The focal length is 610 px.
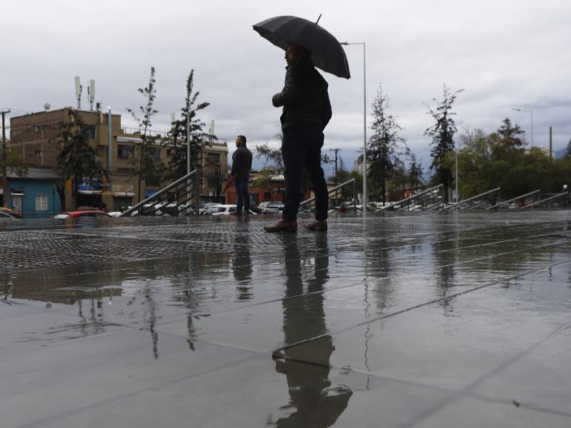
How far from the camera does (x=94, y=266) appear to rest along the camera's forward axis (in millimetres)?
4091

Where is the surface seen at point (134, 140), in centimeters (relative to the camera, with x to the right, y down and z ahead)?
(-1761, -865, 7121)

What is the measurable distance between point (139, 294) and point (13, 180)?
60397 millimetres

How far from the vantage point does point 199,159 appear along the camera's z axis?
44.3 meters

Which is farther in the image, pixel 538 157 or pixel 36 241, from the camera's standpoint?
pixel 538 157

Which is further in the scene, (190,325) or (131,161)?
(131,161)

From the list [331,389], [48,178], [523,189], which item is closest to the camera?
[331,389]

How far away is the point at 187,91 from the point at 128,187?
32399mm

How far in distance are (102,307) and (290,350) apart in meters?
1.07

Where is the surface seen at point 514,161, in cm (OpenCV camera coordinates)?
(1928, -441, 5127)

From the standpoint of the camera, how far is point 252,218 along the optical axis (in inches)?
479

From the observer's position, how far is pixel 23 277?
358 centimetres

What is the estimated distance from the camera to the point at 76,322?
231 cm

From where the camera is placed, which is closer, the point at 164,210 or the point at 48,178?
the point at 164,210

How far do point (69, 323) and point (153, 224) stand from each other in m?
7.28

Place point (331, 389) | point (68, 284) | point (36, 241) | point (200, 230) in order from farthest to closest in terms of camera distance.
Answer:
point (200, 230), point (36, 241), point (68, 284), point (331, 389)

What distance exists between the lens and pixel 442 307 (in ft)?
8.34

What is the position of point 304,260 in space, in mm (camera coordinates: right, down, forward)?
(136, 335, 4391)

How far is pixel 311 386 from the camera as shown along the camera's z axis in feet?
5.04

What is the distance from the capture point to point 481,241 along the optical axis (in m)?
6.15

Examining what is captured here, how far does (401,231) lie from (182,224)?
3634 mm

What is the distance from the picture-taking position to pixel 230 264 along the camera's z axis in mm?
4194

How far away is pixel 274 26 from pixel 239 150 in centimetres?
745
